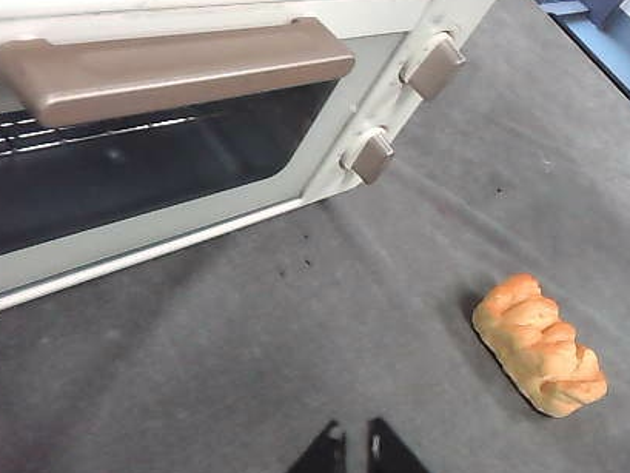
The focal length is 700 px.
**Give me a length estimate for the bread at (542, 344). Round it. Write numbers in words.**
ten centimetres

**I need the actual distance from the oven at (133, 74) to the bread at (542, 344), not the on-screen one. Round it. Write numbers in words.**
thirty-five centimetres

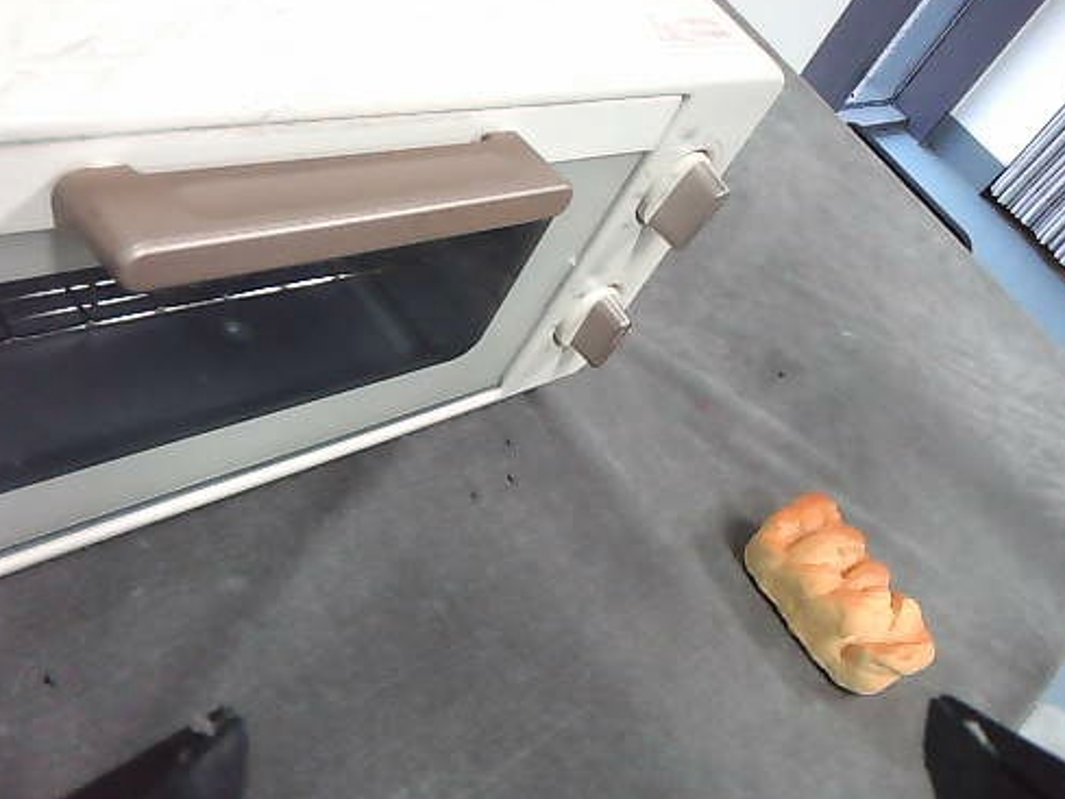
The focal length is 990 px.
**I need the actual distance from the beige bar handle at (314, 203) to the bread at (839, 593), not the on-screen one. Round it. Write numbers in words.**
thirty-four centimetres

